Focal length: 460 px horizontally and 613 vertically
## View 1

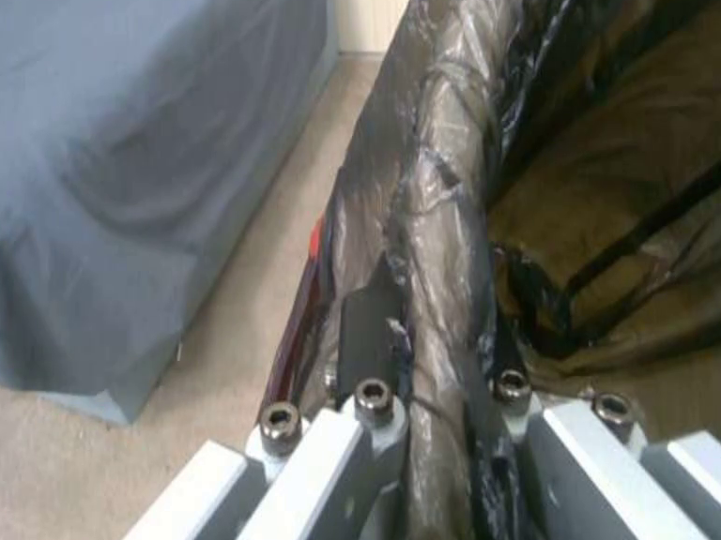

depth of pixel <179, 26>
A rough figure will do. roughly 514 mm
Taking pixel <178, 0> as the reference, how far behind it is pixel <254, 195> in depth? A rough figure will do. roughly 186 mm
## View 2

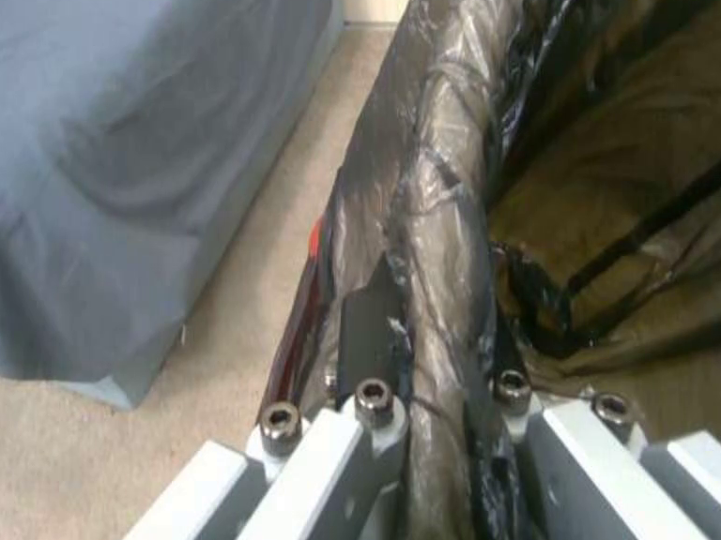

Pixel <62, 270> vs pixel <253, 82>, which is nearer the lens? pixel <62, 270>
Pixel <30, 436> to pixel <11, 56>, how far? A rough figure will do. roughly 346 mm
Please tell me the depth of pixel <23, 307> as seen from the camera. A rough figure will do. roughly 380 mm
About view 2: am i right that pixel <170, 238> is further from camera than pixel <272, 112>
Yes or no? no
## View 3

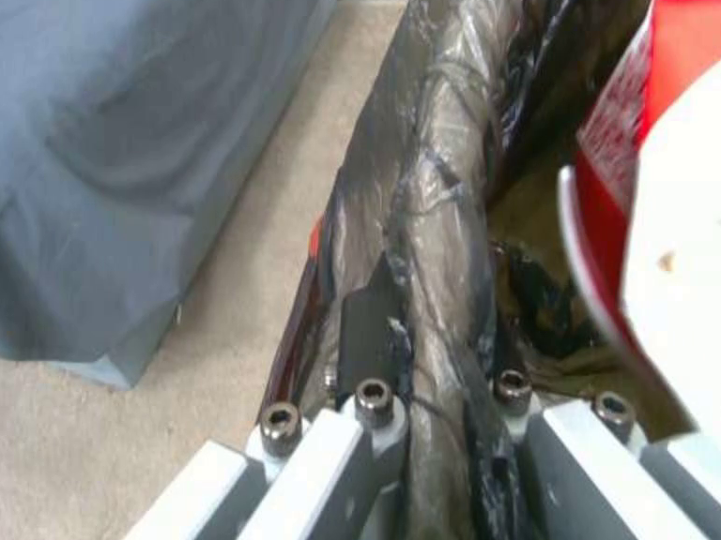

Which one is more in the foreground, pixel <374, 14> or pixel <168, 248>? pixel <168, 248>
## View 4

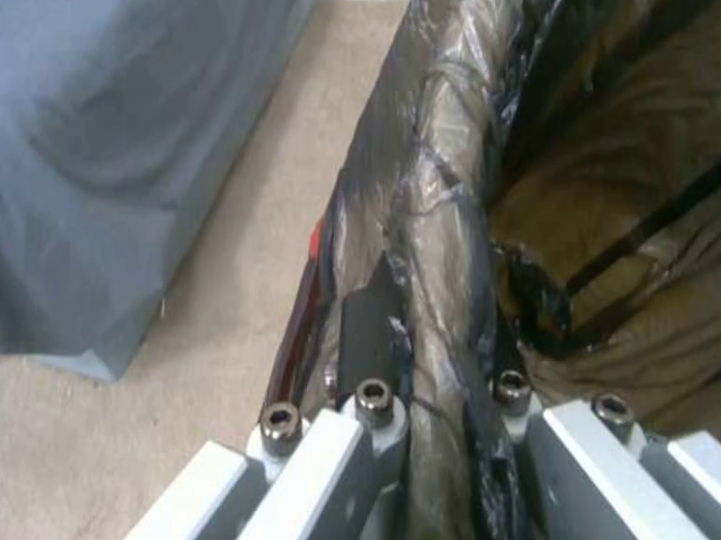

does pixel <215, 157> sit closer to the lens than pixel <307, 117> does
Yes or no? yes
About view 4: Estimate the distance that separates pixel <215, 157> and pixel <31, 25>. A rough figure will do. roughly 241 mm
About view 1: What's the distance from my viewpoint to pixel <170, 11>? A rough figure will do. roughly 532 mm
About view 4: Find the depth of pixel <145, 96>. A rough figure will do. roughly 494 mm
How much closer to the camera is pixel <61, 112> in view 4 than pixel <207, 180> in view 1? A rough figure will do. 162 mm
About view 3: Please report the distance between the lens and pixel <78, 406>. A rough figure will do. roughly 573 mm
